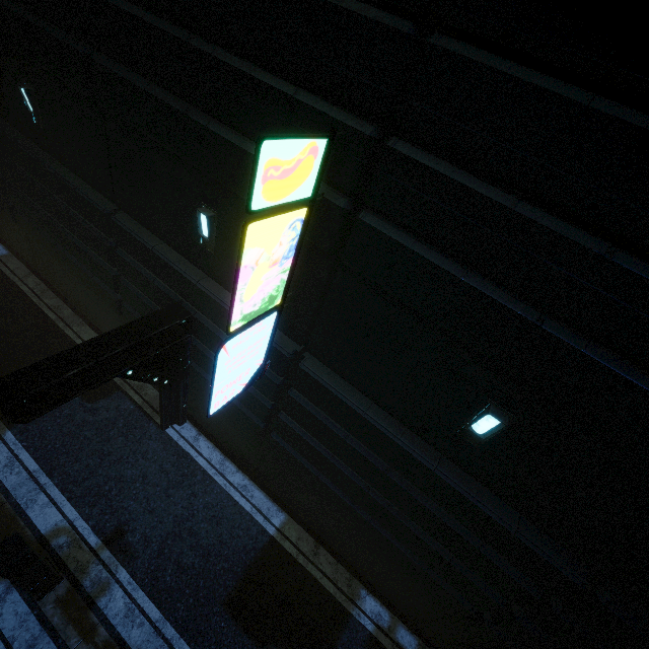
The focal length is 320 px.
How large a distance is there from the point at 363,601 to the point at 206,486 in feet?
17.7

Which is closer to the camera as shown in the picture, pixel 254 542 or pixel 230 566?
pixel 230 566

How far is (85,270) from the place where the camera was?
1018 cm

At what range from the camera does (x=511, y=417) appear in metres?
4.62

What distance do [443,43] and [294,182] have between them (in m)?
1.95

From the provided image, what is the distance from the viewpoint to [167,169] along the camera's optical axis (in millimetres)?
6359

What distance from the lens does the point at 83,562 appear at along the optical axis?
7719 millimetres

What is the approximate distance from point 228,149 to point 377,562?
995 cm

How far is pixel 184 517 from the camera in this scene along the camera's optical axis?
29.4ft

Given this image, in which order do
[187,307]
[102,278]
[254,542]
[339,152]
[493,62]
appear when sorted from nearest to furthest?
[493,62] < [339,152] < [187,307] < [254,542] < [102,278]

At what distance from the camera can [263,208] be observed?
359cm

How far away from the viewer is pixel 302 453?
7742mm

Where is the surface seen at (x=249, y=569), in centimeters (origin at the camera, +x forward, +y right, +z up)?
(859, -197, -649)

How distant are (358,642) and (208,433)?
698 cm

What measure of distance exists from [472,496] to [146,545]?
8066mm

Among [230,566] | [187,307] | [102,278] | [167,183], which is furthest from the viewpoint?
[102,278]

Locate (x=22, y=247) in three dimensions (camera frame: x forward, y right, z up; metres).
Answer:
(13.09, -12.17, 3.09)

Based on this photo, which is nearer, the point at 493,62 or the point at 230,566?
the point at 493,62

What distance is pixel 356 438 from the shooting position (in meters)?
6.40

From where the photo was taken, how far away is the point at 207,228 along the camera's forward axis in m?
6.23

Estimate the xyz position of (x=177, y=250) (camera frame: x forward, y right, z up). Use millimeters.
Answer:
(7340, -3314, 1663)

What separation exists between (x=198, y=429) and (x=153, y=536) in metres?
3.13

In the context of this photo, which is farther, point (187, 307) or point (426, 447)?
point (187, 307)
